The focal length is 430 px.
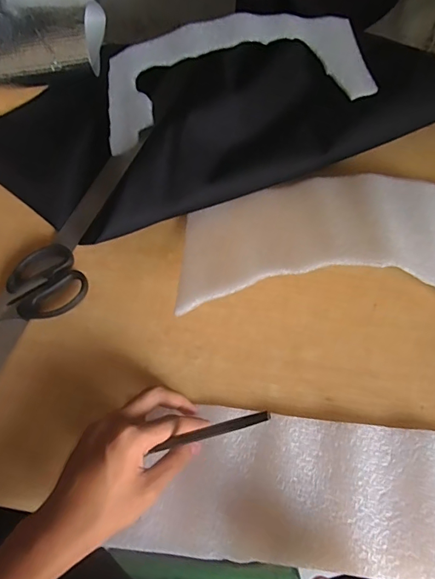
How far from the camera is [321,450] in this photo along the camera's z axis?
0.374m

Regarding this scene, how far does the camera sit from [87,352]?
1.386 ft

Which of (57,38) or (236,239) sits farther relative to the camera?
(57,38)

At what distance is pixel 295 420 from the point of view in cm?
38.3

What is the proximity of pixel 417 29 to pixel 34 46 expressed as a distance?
3.270ft

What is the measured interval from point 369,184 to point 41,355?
14.81 inches

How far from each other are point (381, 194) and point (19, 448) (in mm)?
427

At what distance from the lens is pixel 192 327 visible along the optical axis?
433 millimetres

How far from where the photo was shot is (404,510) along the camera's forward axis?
0.351m

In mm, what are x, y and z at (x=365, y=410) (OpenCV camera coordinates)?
(136, 112, 399)

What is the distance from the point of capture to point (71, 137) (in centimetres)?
50.9

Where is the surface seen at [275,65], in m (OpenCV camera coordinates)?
(0.064, -0.248, 0.479)

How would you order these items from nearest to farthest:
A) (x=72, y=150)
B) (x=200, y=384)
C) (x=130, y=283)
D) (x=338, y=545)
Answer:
(x=338, y=545) → (x=200, y=384) → (x=130, y=283) → (x=72, y=150)

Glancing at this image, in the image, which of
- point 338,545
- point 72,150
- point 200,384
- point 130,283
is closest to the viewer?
point 338,545

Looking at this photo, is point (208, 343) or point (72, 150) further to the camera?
point (72, 150)

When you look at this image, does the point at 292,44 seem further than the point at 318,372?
Yes

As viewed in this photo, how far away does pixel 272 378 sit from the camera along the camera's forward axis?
413 millimetres

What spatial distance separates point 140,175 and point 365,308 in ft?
0.872

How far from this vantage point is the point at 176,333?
431mm

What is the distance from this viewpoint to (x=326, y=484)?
1.188ft

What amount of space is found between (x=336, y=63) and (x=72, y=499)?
500 mm

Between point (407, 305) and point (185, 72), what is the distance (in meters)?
0.338

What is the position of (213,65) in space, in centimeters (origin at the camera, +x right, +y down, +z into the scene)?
(-0.4, -24.2, 46.8)
